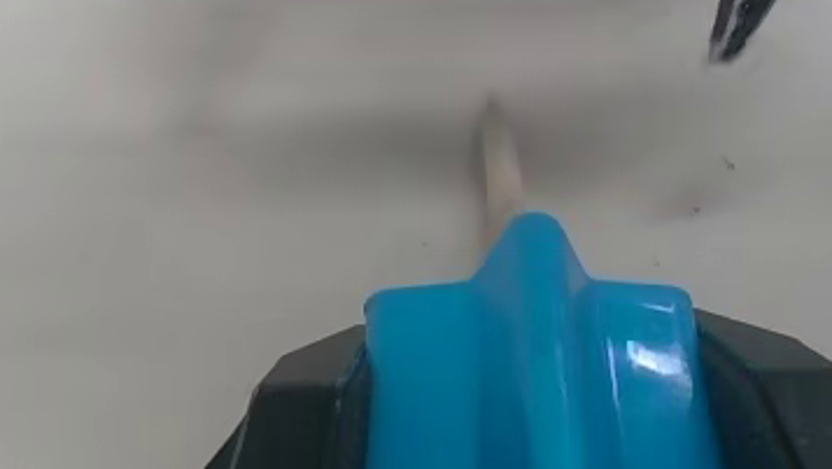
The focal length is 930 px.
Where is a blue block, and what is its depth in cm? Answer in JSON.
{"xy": [544, 439], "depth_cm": 7.0}
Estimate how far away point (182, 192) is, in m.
0.132
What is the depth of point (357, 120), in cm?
14.3
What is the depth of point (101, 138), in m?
0.141
